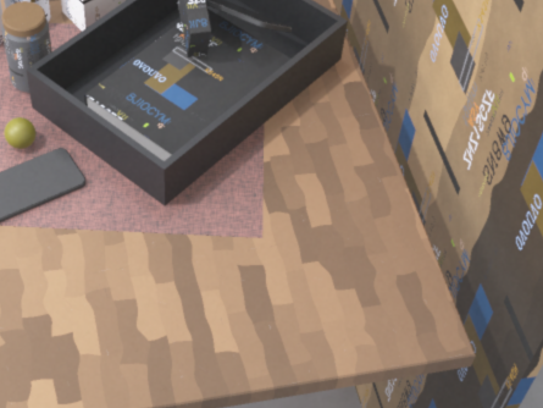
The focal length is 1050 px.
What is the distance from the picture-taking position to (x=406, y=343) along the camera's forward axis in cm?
128.3

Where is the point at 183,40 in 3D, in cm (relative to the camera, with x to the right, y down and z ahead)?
(-12.8, -23.7, 153.2)

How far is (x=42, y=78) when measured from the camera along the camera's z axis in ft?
4.635

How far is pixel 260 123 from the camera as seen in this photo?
1.483 m

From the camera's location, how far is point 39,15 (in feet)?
4.660

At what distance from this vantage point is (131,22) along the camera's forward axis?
154.4cm

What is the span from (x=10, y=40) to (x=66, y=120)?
13.1 cm

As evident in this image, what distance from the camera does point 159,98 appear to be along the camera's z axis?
4.782ft

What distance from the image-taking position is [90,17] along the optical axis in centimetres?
156.1

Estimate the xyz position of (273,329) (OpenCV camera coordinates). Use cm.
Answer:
(0.3, 15.3, 128.2)

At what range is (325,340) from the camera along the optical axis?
1.278m

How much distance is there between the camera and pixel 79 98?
1493 millimetres

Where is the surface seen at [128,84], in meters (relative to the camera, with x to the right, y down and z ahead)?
(-0.200, -0.167, 1.470)
